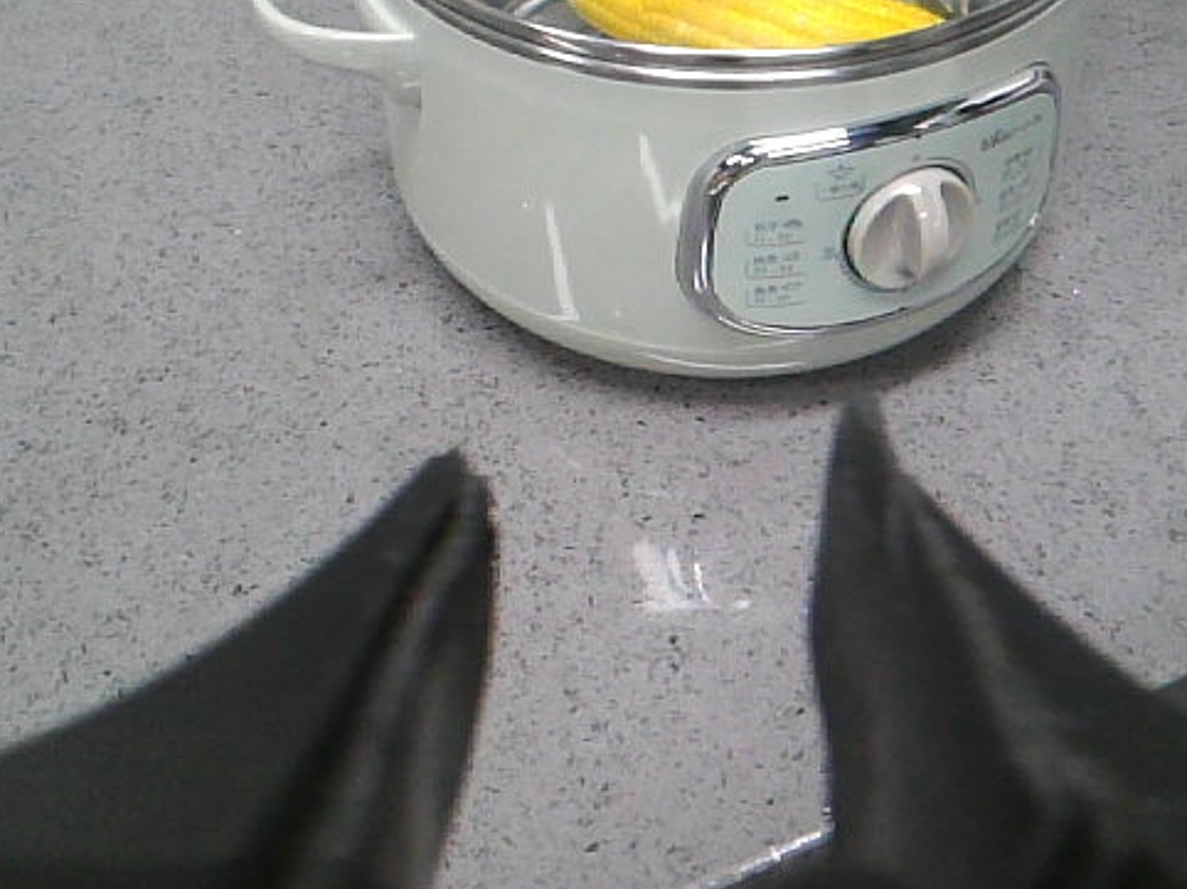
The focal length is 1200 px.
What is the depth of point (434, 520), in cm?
10.5
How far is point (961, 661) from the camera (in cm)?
8.9
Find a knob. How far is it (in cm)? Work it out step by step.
Position in the image: (907, 237)
Edge pixels: (852, 267), (969, 189)
Size in the image = √((969 - 852)² + (267 - 189)²) = 141 px
Real size ≈ 3.9 cm
Distance from the camera = focal length · real size / size in the image = 1200 · 3.9 / 141 = 33.2 cm
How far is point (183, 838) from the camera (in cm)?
6.2
